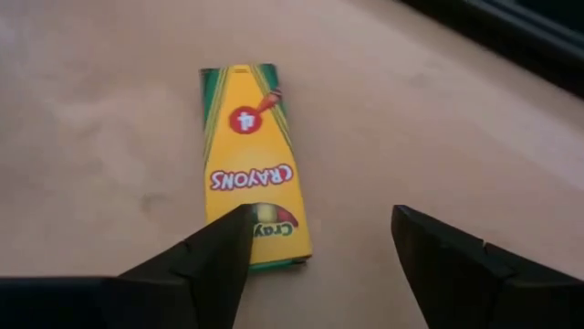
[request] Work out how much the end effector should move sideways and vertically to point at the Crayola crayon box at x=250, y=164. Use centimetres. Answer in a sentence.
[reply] Aligning the claw with the Crayola crayon box at x=250, y=164 in the gripper's own frame takes 2.7cm to the left and 1.7cm up.
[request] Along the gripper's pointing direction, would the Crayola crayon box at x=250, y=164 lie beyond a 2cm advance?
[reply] No
